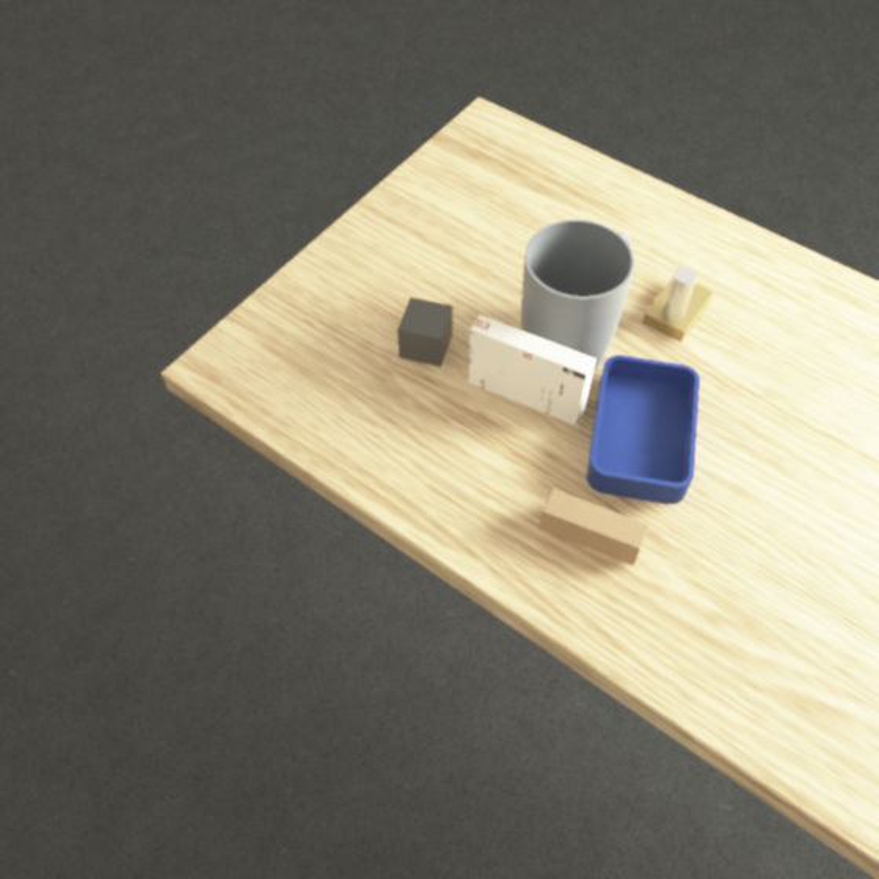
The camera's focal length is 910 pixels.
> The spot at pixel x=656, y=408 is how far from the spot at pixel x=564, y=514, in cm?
16.2cm
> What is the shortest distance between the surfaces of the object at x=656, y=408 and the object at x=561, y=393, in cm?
1.0cm
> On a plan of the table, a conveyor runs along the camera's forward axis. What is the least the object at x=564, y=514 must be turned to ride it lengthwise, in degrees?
65 degrees
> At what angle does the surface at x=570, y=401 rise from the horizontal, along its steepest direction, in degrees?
90 degrees
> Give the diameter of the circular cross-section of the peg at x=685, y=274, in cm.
2.2cm
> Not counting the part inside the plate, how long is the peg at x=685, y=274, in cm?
5.4cm
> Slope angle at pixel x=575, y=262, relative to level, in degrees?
88 degrees
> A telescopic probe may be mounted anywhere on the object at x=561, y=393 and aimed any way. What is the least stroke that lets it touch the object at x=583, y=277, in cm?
1.7cm
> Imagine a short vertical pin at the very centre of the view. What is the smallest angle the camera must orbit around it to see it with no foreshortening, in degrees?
57 degrees
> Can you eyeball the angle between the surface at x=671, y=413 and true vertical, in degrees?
90 degrees
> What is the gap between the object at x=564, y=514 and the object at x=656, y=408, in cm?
3.1cm
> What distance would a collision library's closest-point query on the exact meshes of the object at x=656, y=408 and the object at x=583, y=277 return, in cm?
0.8cm
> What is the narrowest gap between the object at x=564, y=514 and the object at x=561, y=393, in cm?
9.0cm
